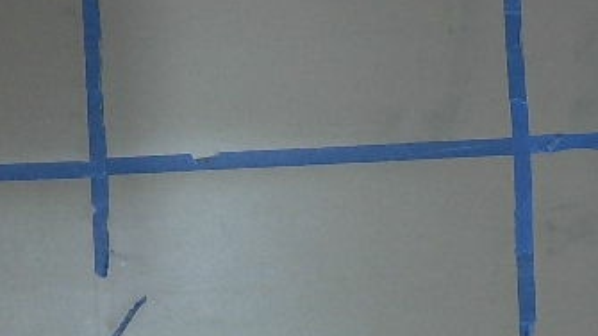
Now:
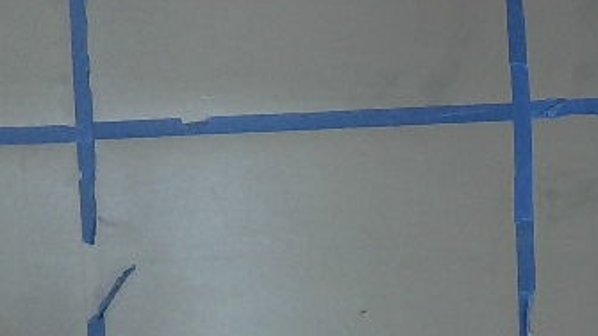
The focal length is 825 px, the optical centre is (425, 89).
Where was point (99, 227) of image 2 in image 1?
[111, 260]
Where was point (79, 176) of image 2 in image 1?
[93, 210]
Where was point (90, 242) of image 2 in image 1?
[102, 274]
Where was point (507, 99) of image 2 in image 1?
[507, 134]
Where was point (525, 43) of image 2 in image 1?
[524, 80]
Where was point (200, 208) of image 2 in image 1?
[210, 241]
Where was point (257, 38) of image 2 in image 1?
[265, 76]
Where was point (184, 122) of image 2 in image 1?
[195, 158]
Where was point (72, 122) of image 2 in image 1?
[86, 158]
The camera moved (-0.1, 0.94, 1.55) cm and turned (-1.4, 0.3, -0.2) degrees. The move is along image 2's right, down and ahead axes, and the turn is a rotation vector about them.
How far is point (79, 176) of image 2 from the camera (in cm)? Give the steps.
In image 1: (93, 210)
Lens distortion: small
With the camera's turn undone = (93, 210) rotated by (1.4, -0.3, 0.2) degrees = (89, 189)
Parallax in y = 189 − 176 = 13 px
Pixels from centre = 189 − 89 = 100 px
Depth = (focal length × move down − pixels from centre × move ahead) / parallax = (825 × 0.94 − 100 × 1.55) / 13 = (775.5 − 155) / 13 = 620.5 / 13 = 47.7 cm
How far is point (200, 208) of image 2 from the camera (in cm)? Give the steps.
In image 1: (210, 241)
Lens distortion: small
With the camera's turn undone = (210, 241) rotated by (1.4, -0.3, 0.2) degrees = (206, 220)
Parallax in y = 220 − 208 = 12 px
Pixels from centre = 220 − 89 = 131 px
Depth = (focal length × move down − pixels from centre × move ahead) / parallax = (825 × 0.94 − 131 × 1.55) / 12 = (775.5 − 203.05) / 12 = 572.45 / 12 = 47.7 cm
